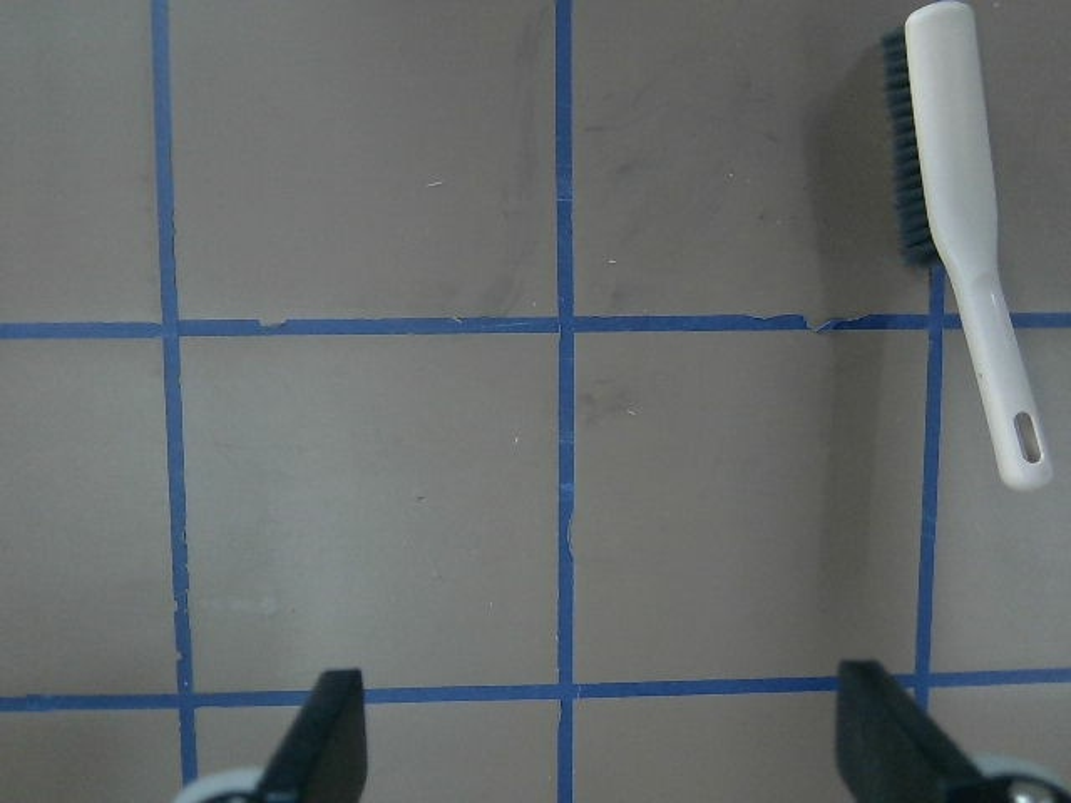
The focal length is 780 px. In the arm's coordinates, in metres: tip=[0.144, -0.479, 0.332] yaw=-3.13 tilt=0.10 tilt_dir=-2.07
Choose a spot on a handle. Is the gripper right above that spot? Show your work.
Handle: at (1024, 464)
Going straight down, the gripper lands at: (538, 485)
Error right in the picture ≈ 0.258 m
Error up in the picture ≈ 0.015 m
Picture right, in the arm's axes = (cos(yaw), sin(yaw)) = (cos(-3.13), sin(-3.13)) = (-1.000, -0.012)
Picture up, in the arm's axes = (-sin(yaw), cos(yaw)) = (0.012, -1.000)
Move = error right × picture right + error up × picture up = 0.258 × (-1.000, -0.012) + 0.015 × (0.012, -1.000) = (-0.258, -0.018) m
New position = tip + move = (0.144, -0.479) + (-0.258, -0.018) = (-0.114, -0.497) m
Distance to move = √((-0.258)² + (-0.018)²) = 0.259 m
Lined up (within 0.02 m)? 0.259 ≥ 0.02, so no
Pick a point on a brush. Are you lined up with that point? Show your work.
Brush: at (946, 191)
Going straight down, the gripper lands at: (538, 485)
Error right in the picture ≈ 0.231 m
Error up in the picture ≈ 0.167 m
Picture right, in the arm's axes = (cos(yaw), sin(yaw)) = (cos(-3.13), sin(-3.13)) = (-1.000, -0.012)
Picture up, in the arm's axes = (-sin(yaw), cos(yaw)) = (0.012, -1.000)
Move = error right × picture right + error up × picture up = 0.231 × (-1.000, -0.012) + 0.167 × (0.012, -1.000) = (-0.229, -0.170) m
New position = tip + move = (0.144, -0.479) + (-0.229, -0.170) = (-0.085, -0.649) m
Distance to move = √((-0.229)² + (-0.170)²) = 0.285 m
Lined up (within 0.02 m)? 0.285 ≥ 0.02, so no
